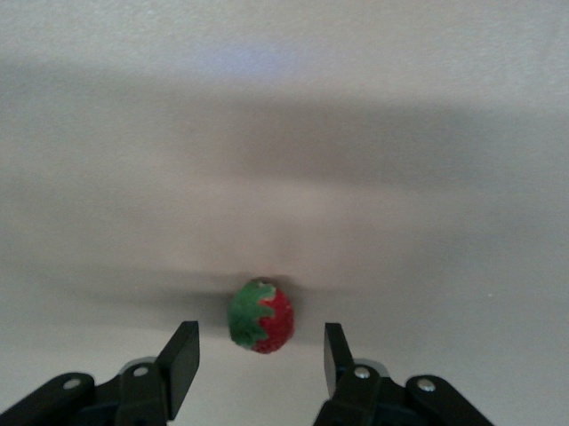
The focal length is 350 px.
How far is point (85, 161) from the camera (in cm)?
14.4
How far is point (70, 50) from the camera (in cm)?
12.7
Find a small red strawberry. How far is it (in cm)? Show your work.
Position in the image: (260, 314)
Opposite edges: (236, 294), (284, 343)
Size in the image = √((284 − 236)² + (343 − 294)²) = 69 px
Actual size ≈ 3.1 cm
Distance = focal length × actual size / size in the image = 350 × 3.1 / 69 = 15.7 cm
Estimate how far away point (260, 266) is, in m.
0.165
